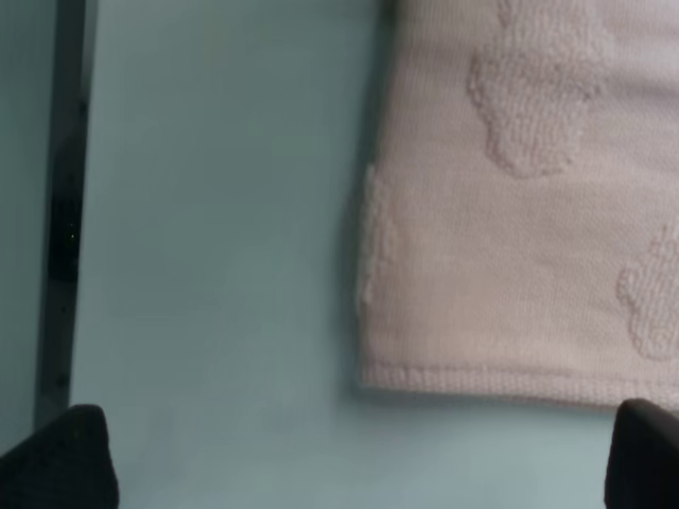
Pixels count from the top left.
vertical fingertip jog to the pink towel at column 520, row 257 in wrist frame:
up 1.2 cm
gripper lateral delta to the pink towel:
right 4.3 cm
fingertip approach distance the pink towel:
4.7 cm
